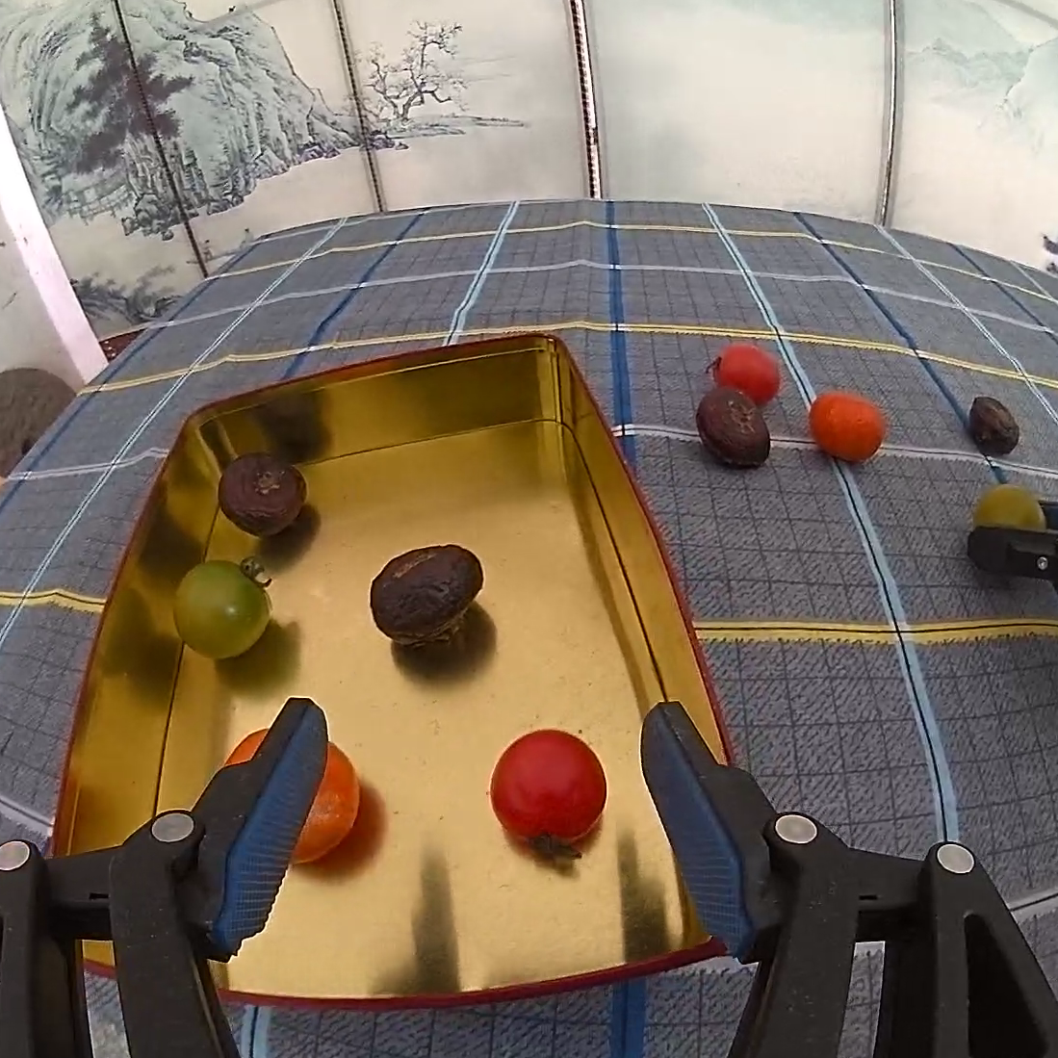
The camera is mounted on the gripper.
Horizontal move in the image needed to bring the dark fruit near (x=422, y=594) to the orange near (x=850, y=429): right.
the depth move for the orange near (x=850, y=429) to reach the red tomato near (x=551, y=782), relative to the camera, is closer
In the frame, the orange near (x=850, y=429) relative to the red tomato near (x=551, y=782) is on the right.
